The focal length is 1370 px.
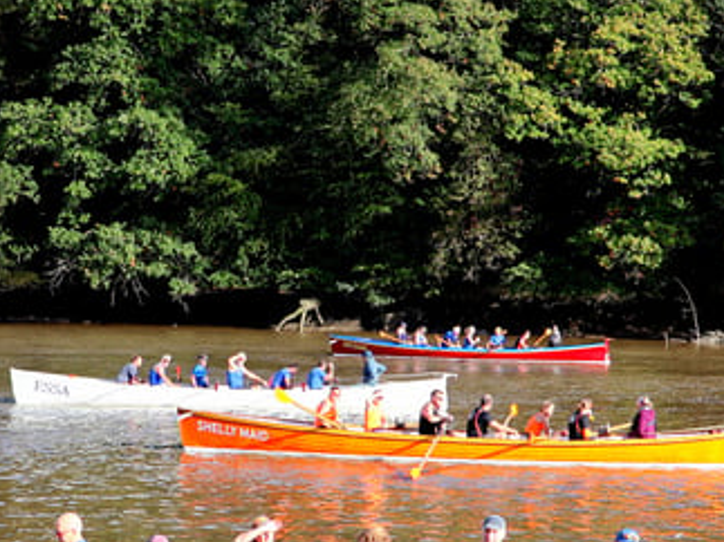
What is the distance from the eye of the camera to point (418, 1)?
5672cm

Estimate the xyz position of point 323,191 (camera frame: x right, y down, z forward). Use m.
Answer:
(-1.63, -3.42, 59.29)

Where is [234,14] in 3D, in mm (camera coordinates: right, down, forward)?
(-5591, -11253, 60770)

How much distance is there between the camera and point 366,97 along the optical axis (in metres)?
54.4

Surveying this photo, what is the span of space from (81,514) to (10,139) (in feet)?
133

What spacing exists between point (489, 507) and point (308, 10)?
130ft

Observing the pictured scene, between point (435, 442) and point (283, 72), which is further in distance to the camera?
point (283, 72)

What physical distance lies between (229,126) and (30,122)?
8431 millimetres

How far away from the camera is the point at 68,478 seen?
24378 millimetres

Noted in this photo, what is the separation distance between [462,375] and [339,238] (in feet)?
56.9

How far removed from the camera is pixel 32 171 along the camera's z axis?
201 feet

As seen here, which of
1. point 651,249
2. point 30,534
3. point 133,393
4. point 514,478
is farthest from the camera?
point 651,249

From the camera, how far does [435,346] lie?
49.9 m

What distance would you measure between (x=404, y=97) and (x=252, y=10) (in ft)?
37.4

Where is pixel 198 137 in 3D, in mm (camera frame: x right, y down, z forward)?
(-7129, -5814, 60397)

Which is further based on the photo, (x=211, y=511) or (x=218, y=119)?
(x=218, y=119)

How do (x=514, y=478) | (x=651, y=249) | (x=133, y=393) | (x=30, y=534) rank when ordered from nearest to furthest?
(x=30, y=534)
(x=514, y=478)
(x=133, y=393)
(x=651, y=249)

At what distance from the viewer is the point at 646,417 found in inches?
1015

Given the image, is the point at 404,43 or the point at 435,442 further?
the point at 404,43

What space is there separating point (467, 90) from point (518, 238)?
21.4 ft

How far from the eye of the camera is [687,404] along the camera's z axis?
3478cm

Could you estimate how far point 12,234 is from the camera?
62.4 meters

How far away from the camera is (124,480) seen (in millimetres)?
24330
